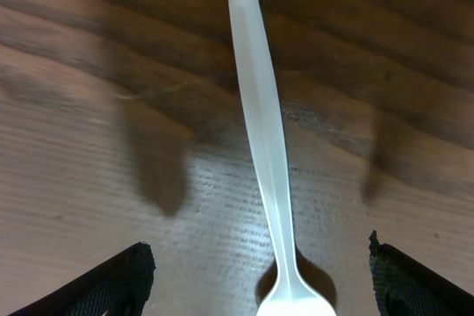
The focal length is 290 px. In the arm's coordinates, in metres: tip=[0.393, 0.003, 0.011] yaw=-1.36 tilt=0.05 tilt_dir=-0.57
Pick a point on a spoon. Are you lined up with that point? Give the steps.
Spoon: at (293, 298)
Where the gripper would land: (254, 223)
Offset right in the image: about 0.018 m
Offset up in the image: about -0.041 m
Image right, in the arm's axes = (cos(yaw), sin(yaw)) = (cos(-1.36), sin(-1.36)) = (0.209, -0.978)
Image up, in the arm's axes = (-sin(yaw), cos(yaw)) = (0.978, 0.209)
Move = offset right * image right + offset up * image up = 0.018 * (0.209, -0.978) + (-0.041) * (0.978, 0.209) = (-0.036, -0.026) m
New position = tip + move = (0.393, 0.003) + (-0.036, -0.026) = (0.357, -0.023) m
Distance to move = sqrt((-0.036)^2 + (-0.026)^2) = 0.044 m
Lined up (within 0.02 m)? 0.044 >= 0.02, so no
